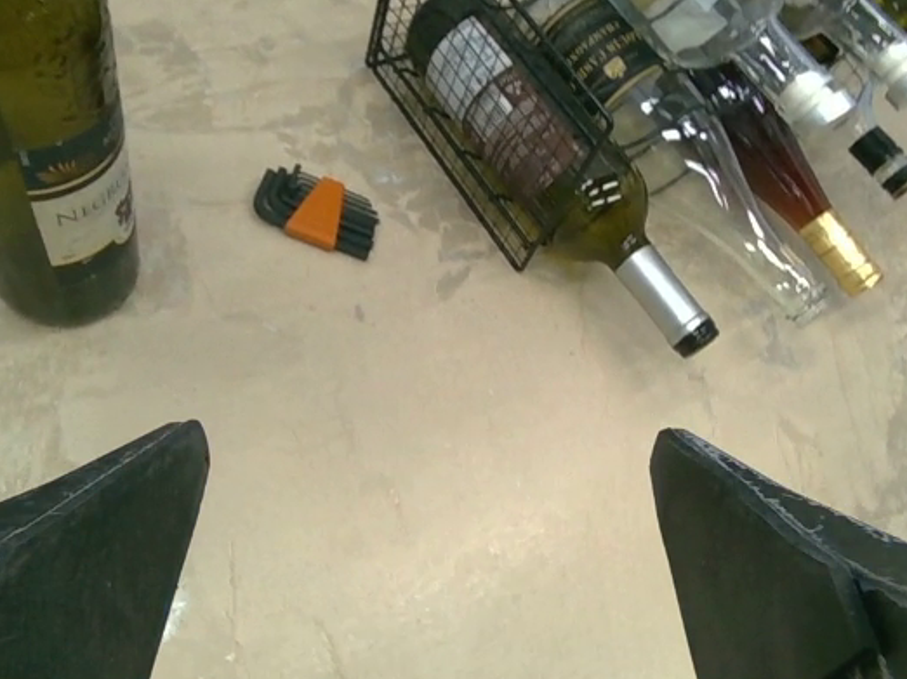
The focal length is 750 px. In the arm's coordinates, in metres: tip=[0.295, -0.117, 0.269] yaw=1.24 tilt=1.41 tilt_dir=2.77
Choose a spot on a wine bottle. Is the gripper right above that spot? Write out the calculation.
Wine bottle: at (668, 134)
Where the gripper would land: (301, 641)
Error right in the picture: about 0.201 m
Error up in the picture: about 0.319 m
Picture right, in the arm's axes = (cos(yaw), sin(yaw)) = (cos(1.24), sin(1.24)) = (0.325, 0.946)
Picture up, in the arm's axes = (-sin(yaw), cos(yaw)) = (-0.946, 0.325)
Move = error right * picture right + error up * picture up = 0.201 * (0.325, 0.946) + 0.319 * (-0.946, 0.325) = (-0.236, 0.294) m
New position = tip + move = (0.295, -0.117) + (-0.236, 0.294) = (0.059, 0.177) m
Distance to move = sqrt((-0.236)^2 + 0.294^2) = 0.377 m
Lined up (within 0.02 m)? 0.377 >= 0.02, so no
